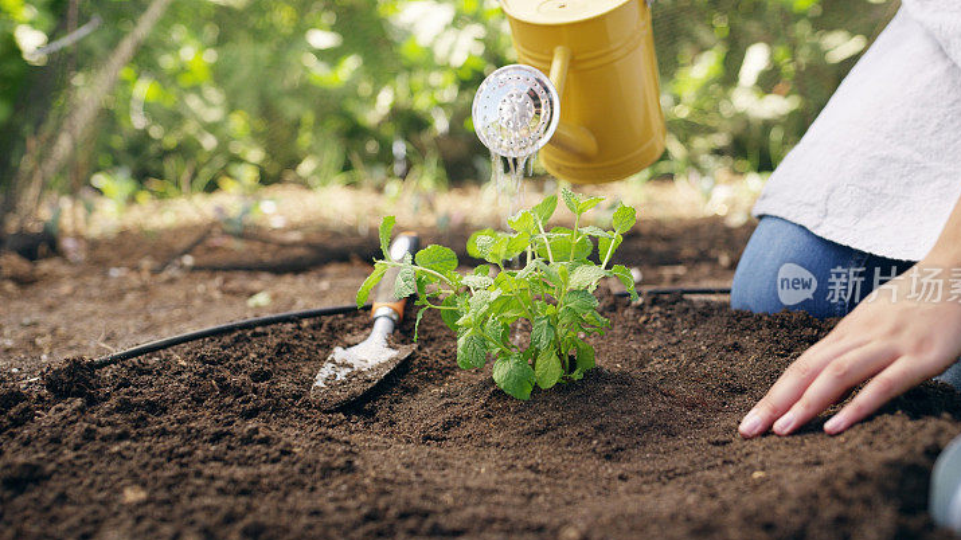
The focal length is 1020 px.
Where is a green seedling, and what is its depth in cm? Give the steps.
Location: (518, 293)
Endpoints: (359, 304), (633, 280)
Size in pixels = sqrt((633 - 359)**2 + (304 - 280)**2) = 275 px
True size ~ 18.0 cm
Depth = focal length * true size / size in pixels = 1020 * 18.0 / 275 = 66.8 cm
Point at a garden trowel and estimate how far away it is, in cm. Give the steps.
Location: (371, 351)
Endpoints: (333, 410), (417, 235)
Size in pixels = sqrt((417 - 333)**2 + (410 - 235)**2) = 194 px
True size ~ 14.3 cm
Depth = focal length * true size / size in pixels = 1020 * 14.3 / 194 = 75.2 cm
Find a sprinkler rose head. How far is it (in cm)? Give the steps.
Location: (515, 110)
Endpoints: (502, 155), (530, 66)
Size in pixels = sqrt((530 - 502)**2 + (155 - 66)**2) = 93 px
True size ~ 6.1 cm
Depth = focal length * true size / size in pixels = 1020 * 6.1 / 93 = 66.9 cm
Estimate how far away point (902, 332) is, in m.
0.574
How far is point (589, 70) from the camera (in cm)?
76.3
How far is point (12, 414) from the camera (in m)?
0.639
